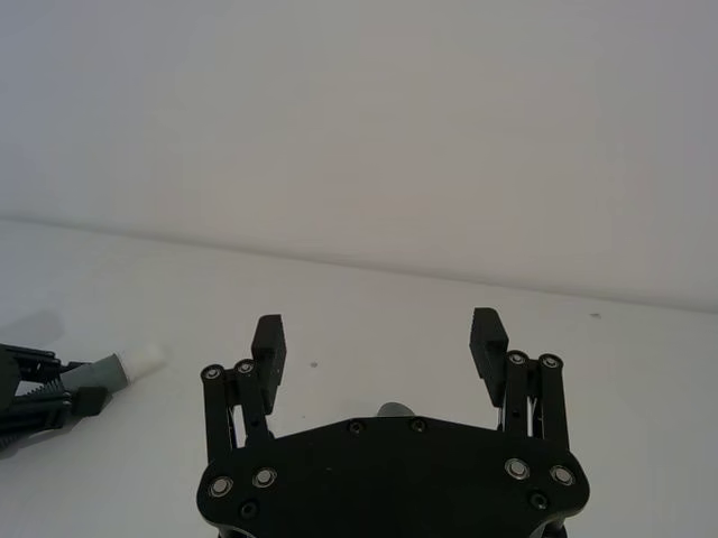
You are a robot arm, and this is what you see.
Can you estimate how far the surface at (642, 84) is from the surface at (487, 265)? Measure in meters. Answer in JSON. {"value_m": 0.187}
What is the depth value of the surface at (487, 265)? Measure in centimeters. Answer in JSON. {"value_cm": 42.3}
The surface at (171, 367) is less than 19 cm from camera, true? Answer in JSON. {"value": false}
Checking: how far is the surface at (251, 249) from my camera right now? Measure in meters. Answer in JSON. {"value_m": 0.489}
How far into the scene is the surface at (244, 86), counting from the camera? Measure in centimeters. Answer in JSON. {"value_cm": 39.1}
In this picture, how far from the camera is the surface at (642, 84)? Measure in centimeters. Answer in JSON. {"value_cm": 31.2}
